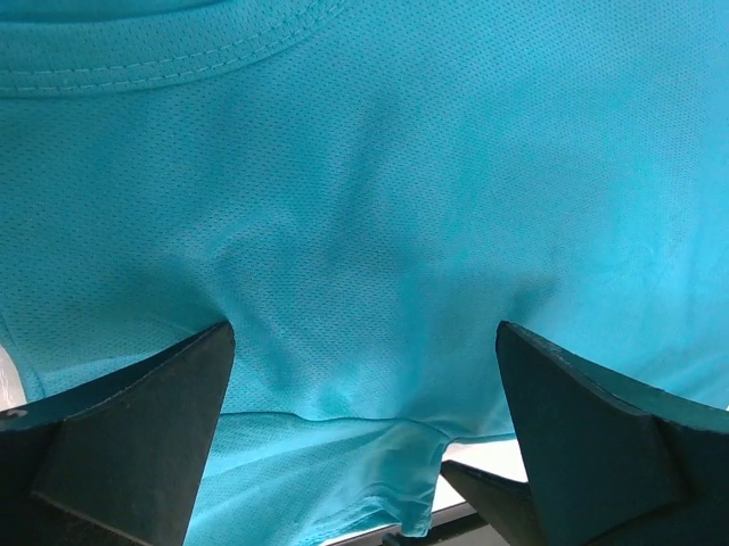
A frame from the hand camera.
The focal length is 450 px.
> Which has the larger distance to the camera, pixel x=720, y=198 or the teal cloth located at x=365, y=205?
pixel x=720, y=198
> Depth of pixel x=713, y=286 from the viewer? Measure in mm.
273 mm
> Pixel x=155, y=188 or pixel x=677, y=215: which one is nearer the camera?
pixel x=155, y=188
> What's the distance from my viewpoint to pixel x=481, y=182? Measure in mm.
159 mm
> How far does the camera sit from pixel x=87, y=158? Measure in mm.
105 mm
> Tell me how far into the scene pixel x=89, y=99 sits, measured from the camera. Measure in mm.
99 mm
